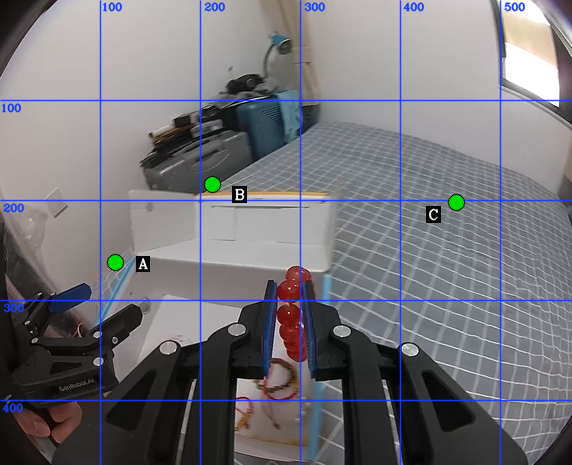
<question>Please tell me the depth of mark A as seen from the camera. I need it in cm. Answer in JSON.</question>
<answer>{"estimate_cm": 50.3}</answer>
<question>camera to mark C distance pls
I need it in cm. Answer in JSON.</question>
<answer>{"estimate_cm": 56.9}</answer>
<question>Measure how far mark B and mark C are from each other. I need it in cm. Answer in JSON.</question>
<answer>{"estimate_cm": 90.6}</answer>
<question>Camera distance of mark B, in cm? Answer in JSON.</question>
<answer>{"estimate_cm": 84.1}</answer>
